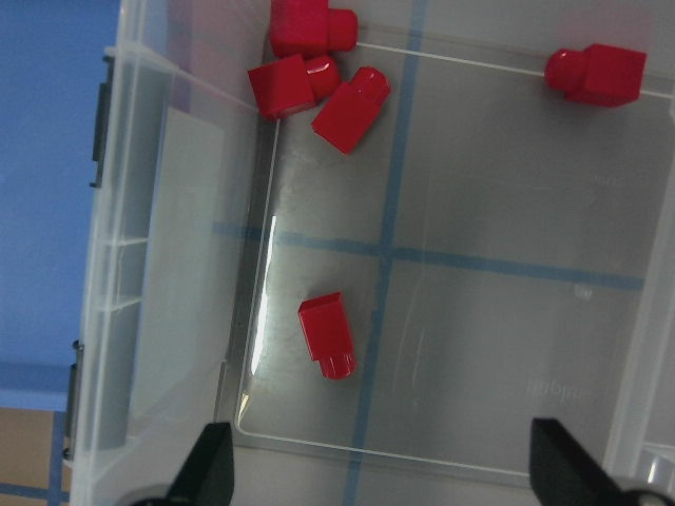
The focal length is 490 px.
The width across the red block near (322, 315) works out to 31 millimeters.
A ruler laid along the red block near (322, 315) would read about 60 millimeters.
The distance from the camera to the red block near (322, 315) is 336 millimeters.
